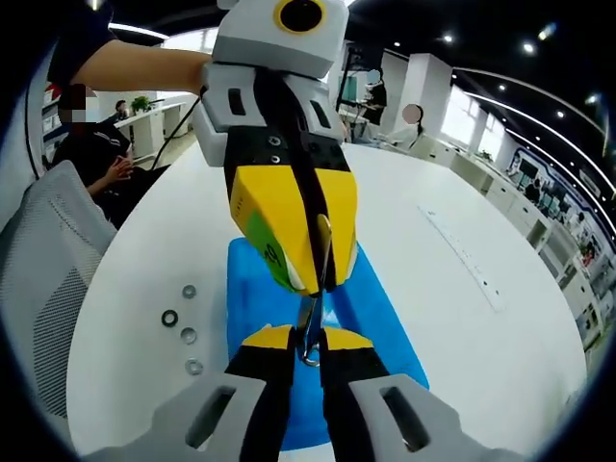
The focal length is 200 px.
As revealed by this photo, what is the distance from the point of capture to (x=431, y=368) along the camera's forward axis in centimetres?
14.6

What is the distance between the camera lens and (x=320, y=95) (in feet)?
0.351

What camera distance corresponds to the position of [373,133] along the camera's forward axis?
214.3cm

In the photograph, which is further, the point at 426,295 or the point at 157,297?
the point at 426,295

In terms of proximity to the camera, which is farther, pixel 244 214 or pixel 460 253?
pixel 460 253

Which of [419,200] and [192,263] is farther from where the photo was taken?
[419,200]

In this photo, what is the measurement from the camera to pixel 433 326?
185 millimetres

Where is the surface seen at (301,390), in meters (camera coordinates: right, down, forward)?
(-0.007, 0.122, 0.126)

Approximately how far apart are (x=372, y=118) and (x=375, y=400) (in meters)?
2.535

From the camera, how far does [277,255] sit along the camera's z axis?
0.230 ft

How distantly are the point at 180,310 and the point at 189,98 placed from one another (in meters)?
4.575

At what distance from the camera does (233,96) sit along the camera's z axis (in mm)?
77

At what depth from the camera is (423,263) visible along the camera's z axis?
26.7 centimetres

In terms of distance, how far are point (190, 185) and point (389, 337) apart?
400mm

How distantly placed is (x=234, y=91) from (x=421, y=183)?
0.603m

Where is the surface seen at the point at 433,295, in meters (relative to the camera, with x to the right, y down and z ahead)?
(0.161, 0.079, 0.221)

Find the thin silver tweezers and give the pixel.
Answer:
(311, 322)

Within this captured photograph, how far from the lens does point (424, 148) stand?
328.2cm
